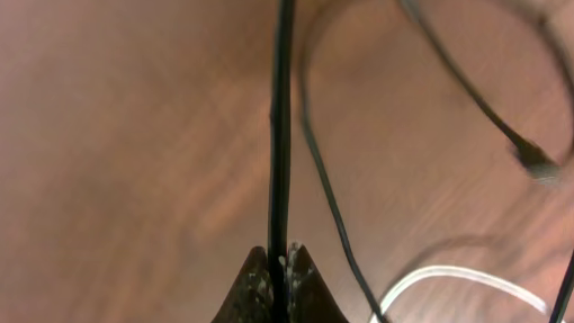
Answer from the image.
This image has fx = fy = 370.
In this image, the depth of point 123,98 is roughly 28.8 cm.
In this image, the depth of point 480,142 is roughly 24.5 cm.
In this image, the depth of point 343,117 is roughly 26.0 cm.
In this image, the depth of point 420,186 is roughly 24.9 cm.
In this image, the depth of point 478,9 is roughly 25.0 cm.
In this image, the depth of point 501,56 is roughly 24.6 cm.
